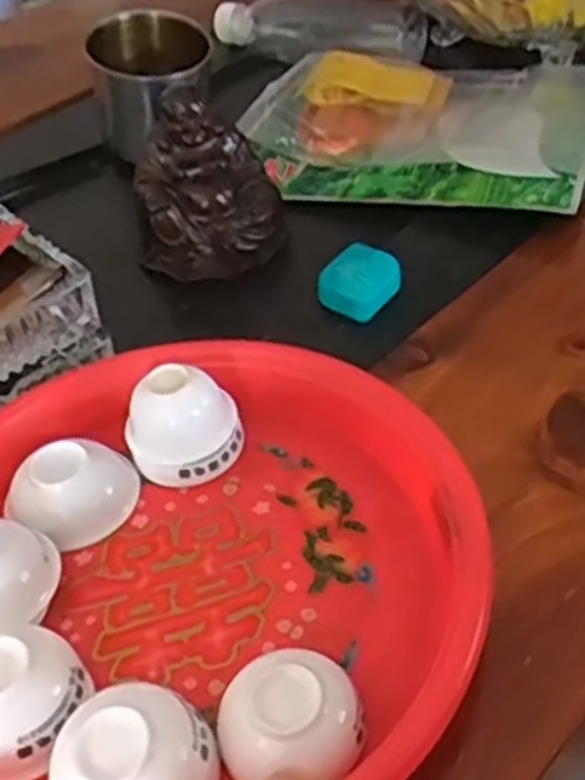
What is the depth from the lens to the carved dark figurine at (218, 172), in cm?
55.3
